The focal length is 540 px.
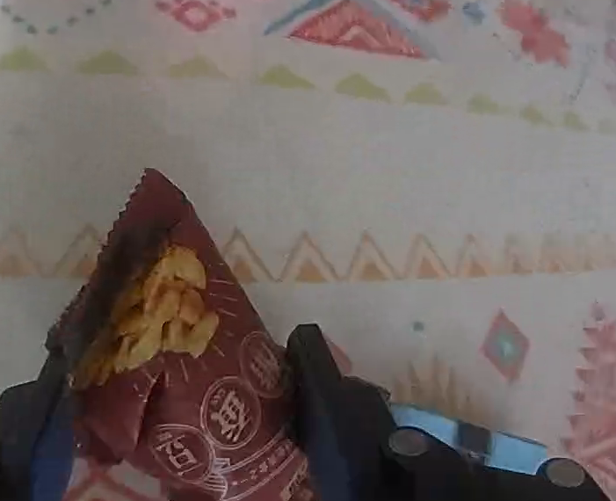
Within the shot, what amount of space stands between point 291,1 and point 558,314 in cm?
16.1

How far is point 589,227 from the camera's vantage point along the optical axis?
0.215 metres

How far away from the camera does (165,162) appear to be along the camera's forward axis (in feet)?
0.510

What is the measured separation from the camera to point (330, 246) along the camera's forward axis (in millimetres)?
165

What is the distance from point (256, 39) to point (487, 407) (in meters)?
0.151

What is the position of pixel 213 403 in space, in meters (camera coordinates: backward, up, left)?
(-0.089, -0.026, 0.015)

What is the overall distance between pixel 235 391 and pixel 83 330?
2.9cm

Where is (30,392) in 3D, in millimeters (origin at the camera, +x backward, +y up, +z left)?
(-82, -26, 46)

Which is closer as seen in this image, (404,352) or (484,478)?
(484,478)

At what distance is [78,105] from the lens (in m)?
0.152

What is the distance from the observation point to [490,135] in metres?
0.213

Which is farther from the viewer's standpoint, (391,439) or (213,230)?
(213,230)

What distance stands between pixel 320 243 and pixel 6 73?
0.375ft

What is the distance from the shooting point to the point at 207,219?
0.503ft

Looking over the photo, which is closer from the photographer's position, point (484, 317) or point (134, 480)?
point (134, 480)

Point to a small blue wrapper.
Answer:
(468,441)

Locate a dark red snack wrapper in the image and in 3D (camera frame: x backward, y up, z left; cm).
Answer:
(195, 405), at (-8.7, -2.6, 1.8)

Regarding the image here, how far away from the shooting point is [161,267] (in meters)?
0.101

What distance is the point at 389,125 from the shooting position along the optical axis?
7.60 inches
